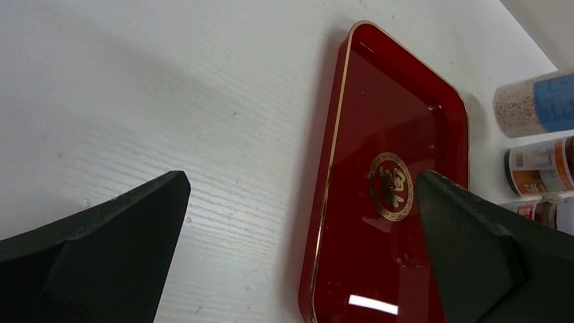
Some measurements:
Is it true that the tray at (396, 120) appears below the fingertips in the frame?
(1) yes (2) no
2
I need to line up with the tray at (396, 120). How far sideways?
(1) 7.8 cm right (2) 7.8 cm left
1
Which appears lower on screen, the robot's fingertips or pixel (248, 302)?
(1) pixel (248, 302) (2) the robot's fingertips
1
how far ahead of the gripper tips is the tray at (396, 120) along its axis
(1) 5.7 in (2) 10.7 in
1
